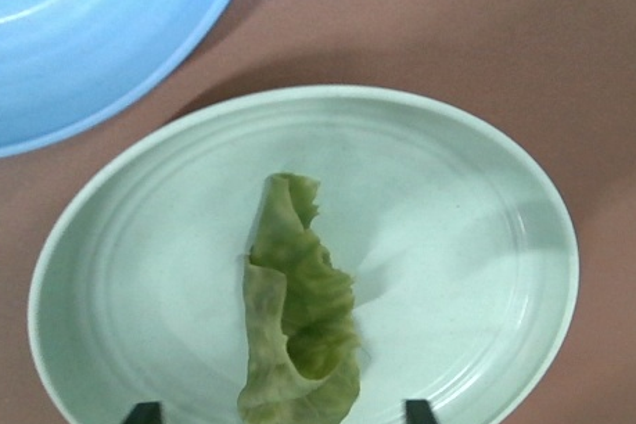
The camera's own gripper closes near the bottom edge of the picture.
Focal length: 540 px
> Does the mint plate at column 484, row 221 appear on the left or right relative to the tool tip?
right
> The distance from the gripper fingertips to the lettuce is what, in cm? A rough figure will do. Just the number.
4
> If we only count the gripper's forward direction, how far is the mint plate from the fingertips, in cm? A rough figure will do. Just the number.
3
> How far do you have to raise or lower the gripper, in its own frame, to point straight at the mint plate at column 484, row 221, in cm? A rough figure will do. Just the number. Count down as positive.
-6
